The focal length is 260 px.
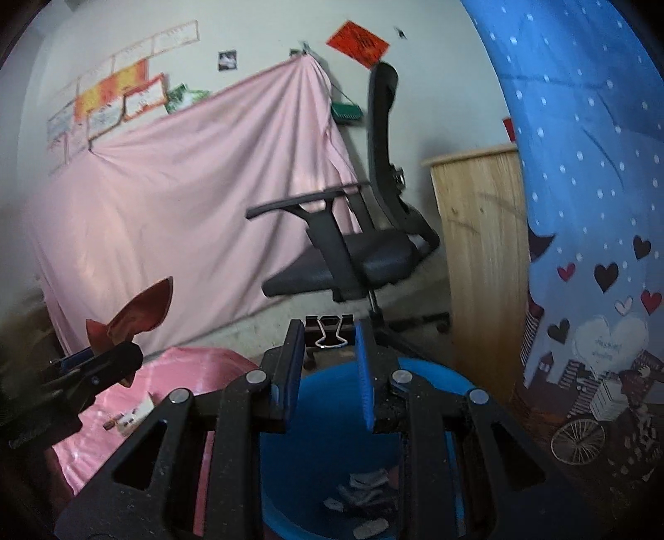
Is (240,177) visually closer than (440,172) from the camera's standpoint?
No

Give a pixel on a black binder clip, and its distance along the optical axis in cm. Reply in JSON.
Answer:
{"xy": [329, 330], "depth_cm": 11.8}

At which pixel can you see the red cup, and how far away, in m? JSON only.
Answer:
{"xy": [137, 312], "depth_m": 0.121}

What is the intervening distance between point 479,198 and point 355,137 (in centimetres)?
89.0

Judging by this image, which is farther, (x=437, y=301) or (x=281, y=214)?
(x=437, y=301)

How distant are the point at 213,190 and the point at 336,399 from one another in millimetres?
1025

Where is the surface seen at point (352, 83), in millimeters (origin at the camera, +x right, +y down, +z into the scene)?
(131, -980, 1114)

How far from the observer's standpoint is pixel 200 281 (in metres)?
1.07

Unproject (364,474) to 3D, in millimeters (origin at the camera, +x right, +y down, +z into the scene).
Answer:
(64, 376, 339)

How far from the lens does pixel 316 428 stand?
0.980ft

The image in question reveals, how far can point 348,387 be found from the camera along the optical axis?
0.32m

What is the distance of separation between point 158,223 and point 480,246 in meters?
1.23

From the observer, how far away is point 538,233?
17.4 cm

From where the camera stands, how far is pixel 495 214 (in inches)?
16.86

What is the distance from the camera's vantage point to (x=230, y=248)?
1.09 m

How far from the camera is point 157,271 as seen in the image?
3.302ft

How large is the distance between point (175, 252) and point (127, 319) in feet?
3.56

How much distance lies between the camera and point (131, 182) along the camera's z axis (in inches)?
35.45

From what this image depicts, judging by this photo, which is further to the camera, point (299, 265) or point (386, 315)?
point (386, 315)
